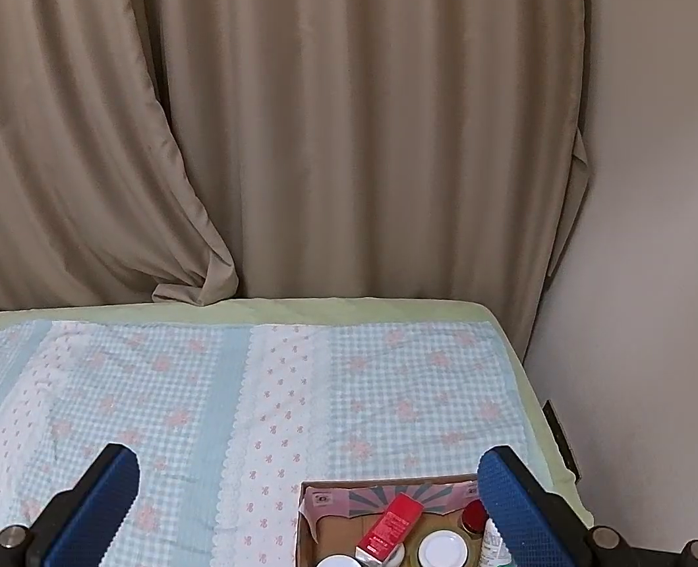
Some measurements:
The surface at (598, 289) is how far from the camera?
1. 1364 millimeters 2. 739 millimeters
2
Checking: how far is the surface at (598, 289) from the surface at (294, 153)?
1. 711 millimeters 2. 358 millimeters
1
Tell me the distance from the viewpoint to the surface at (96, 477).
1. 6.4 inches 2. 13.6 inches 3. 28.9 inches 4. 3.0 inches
4
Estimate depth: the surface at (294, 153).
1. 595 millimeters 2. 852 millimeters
2
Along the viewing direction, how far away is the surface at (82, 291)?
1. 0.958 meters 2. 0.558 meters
1
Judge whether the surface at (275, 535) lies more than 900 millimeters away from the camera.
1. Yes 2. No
2
